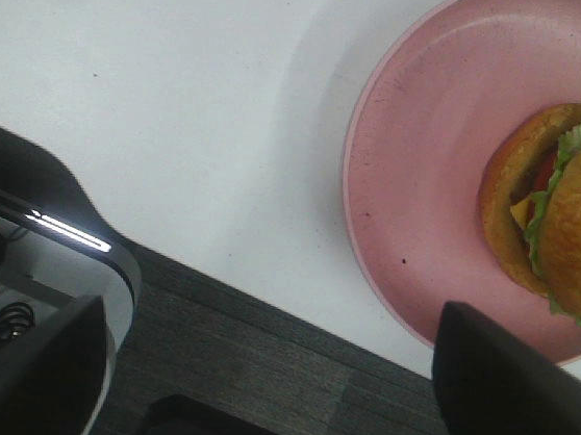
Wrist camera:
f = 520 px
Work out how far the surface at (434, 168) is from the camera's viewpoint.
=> 28.5 cm
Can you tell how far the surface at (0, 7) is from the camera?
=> 23.5 cm
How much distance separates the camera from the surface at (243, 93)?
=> 26.1 cm
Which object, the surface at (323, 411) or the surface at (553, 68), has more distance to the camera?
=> The surface at (323, 411)
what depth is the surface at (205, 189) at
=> 26.6 cm
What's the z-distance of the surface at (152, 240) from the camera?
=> 26.5 cm
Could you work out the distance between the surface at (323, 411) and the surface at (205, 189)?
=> 91.1 cm
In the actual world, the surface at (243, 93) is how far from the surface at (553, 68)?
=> 16.9 cm
